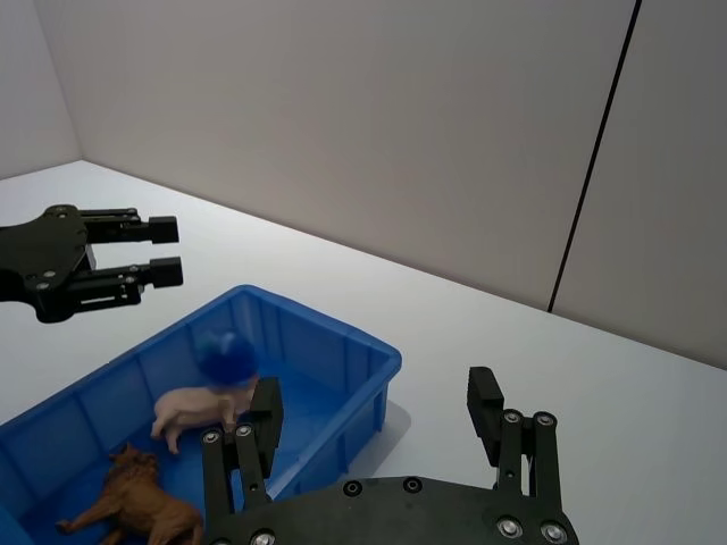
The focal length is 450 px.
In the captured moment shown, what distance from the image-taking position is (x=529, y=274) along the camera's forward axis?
514 millimetres

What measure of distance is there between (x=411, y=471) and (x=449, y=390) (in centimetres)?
9.5

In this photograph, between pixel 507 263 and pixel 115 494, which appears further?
pixel 507 263

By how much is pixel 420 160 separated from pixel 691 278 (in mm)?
300

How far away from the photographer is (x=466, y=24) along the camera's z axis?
437 millimetres

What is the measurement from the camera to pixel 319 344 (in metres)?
0.389

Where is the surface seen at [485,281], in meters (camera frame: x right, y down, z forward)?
(0.153, 0.010, 0.550)

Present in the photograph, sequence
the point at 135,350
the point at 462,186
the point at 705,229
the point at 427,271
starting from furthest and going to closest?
the point at 427,271 → the point at 462,186 → the point at 705,229 → the point at 135,350

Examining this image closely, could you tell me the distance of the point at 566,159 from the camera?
1.447ft

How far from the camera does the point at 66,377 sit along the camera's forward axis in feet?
1.382

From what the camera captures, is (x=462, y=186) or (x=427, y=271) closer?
(x=462, y=186)

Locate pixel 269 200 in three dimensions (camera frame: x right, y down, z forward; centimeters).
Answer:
(-14.1, -11.2, 69.1)

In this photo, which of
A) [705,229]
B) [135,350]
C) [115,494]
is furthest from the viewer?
[705,229]

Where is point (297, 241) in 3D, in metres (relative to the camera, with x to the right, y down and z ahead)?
(-0.092, -0.046, 0.645)

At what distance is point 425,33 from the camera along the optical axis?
18.17 inches

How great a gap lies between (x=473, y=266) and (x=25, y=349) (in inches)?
19.65

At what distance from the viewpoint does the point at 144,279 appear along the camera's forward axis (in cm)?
27.2

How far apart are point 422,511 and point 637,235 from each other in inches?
16.82

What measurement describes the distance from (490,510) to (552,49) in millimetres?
425

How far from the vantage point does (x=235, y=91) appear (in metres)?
0.633

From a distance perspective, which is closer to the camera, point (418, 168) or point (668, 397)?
point (668, 397)

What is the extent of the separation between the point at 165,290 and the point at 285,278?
0.147 meters

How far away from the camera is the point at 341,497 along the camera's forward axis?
11.1 centimetres
